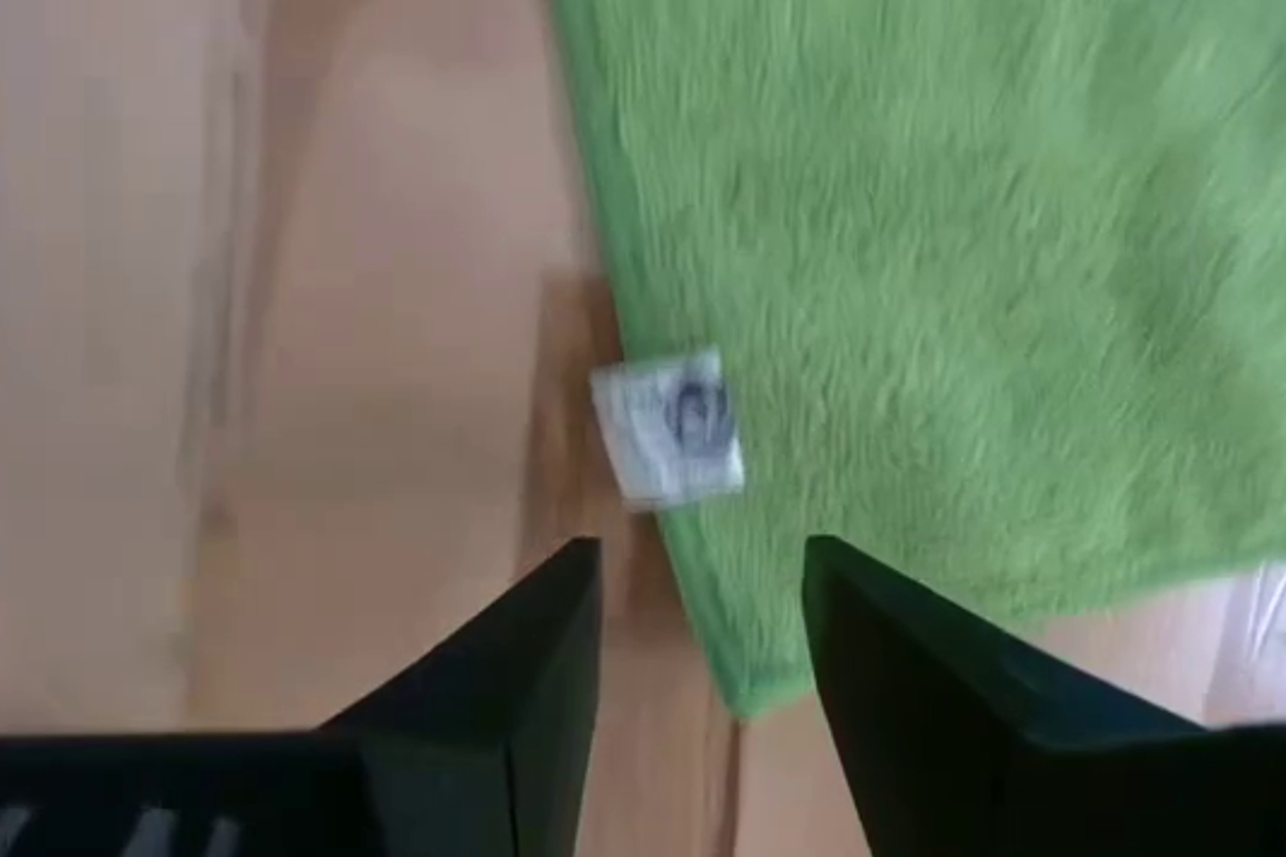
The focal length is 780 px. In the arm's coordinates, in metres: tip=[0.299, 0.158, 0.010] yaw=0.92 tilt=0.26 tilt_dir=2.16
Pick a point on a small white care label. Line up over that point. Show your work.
Small white care label: at (663, 398)
Where the gripper would land: (689, 548)
Error right in the picture ≈ -0.005 m
Error up in the picture ≈ 0.024 m
Picture right, in the arm's axes = (cos(yaw), sin(yaw)) = (cos(0.92), sin(0.92)) = (0.606, 0.796)
Picture up, in the arm's axes = (-sin(yaw), cos(yaw)) = (-0.796, 0.606)
Move = error right · picture right + error up · picture up = -0.005 · (0.606, 0.796) + 0.024 · (-0.796, 0.606) = (-0.022, 0.011) m
Goal = tip + move = (0.299, 0.158) + (-0.022, 0.011) = (0.277, 0.169) m
Length of the move = √((-0.022)² + 0.011²) = 0.025 m
Lined up before the move (within 0.02 m)? 0.025 ≥ 0.02, so no
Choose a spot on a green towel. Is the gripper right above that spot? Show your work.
Green towel: at (1005, 217)
Where the gripper would land: (689, 548)
Error right in the picture ≈ 0.048 m
Error up in the picture ≈ 0.051 m
Picture right, in the arm's axes = (cos(yaw), sin(yaw)) = (cos(0.92), sin(0.92)) = (0.606, 0.796)
Picture up, in the arm's axes = (-sin(yaw), cos(yaw)) = (-0.796, 0.606)
Move = error right · picture right + error up · picture up = 0.048 · (0.606, 0.796) + 0.051 · (-0.796, 0.606) = (-0.012, 0.069) m
Goal = tip + move = (0.299, 0.158) + (-0.012, 0.069) = (0.287, 0.227) m
Length of the move = √((-0.012)² + 0.069²) = 0.070 m
Lined up (within 0.02 m)? 0.070 ≥ 0.02, so no
